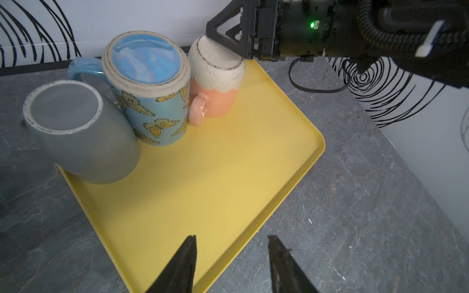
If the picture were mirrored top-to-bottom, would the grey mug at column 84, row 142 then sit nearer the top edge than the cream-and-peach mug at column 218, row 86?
yes
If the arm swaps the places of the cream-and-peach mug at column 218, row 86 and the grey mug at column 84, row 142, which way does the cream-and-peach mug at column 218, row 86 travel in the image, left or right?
left
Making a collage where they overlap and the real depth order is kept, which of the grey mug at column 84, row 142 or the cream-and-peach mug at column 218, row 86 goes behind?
the cream-and-peach mug
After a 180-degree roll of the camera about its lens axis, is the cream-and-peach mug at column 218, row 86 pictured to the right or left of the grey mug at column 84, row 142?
left
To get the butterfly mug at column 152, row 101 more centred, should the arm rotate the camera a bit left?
yes
